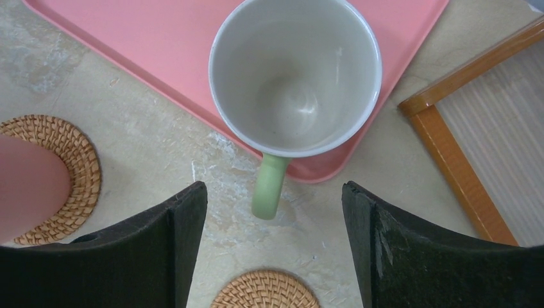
Against the pink tray @ (153, 34), is the tan coaster @ (44, 129) positioned right or left in this shot? Answer: Left.
Judging by the image, which way, down or up, should the pink tray @ (153, 34) go to reach the tan coaster @ (44, 129)? Answer: Down.
